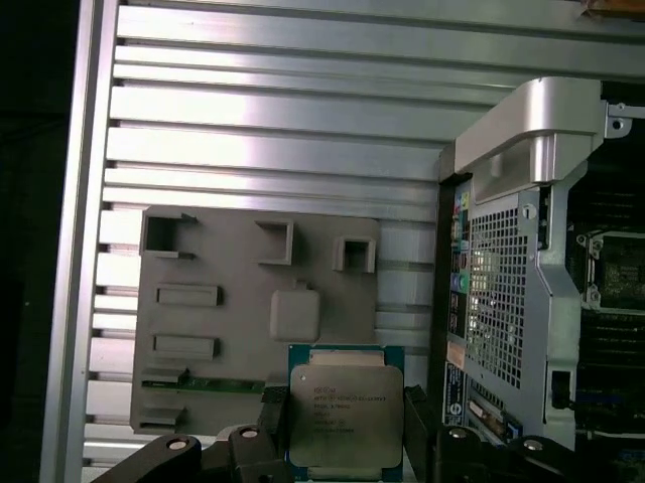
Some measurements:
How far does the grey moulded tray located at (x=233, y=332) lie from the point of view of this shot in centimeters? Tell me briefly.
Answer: About 36.8 centimeters from the camera.
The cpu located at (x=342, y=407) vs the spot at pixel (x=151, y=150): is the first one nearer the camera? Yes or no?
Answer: yes
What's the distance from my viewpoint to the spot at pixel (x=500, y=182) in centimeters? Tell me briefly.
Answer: About 29.2 centimeters from the camera.
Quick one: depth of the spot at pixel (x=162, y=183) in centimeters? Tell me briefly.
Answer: I'd estimate 37.9 centimeters.
